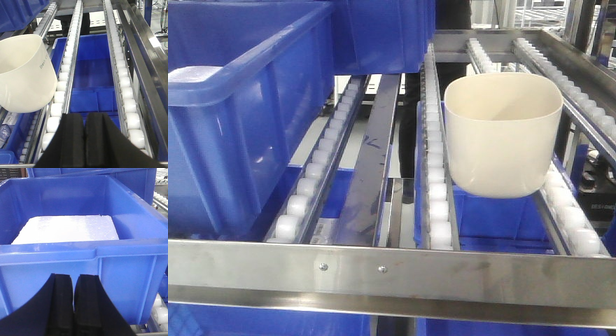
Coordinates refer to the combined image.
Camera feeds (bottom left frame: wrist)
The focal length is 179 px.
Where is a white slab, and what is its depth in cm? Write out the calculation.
Location: (66, 230)
Edge pixels: (20, 230), (114, 226)
Size in pixels = √((114 − 20)² + (230 − 226)²) = 94 px
True size ≈ 25.4 cm
Depth = focal length × true size / size in pixels = 179 × 25.4 / 94 = 48.4 cm
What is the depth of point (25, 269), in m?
0.234
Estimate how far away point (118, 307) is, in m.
0.286
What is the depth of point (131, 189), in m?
0.629
